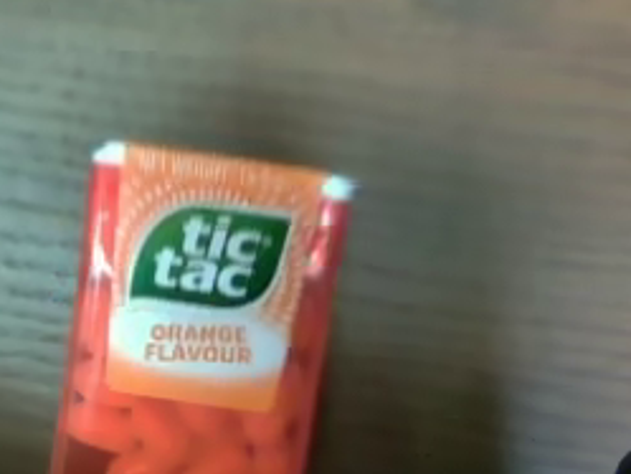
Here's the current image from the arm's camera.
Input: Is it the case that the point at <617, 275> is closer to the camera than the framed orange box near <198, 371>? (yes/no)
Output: no
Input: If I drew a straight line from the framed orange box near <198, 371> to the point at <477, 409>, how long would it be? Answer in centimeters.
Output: approx. 4.9cm
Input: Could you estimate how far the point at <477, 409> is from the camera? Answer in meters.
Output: approx. 0.139m
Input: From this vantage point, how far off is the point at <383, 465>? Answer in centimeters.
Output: approx. 13.7cm
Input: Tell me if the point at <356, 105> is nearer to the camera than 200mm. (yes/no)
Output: yes
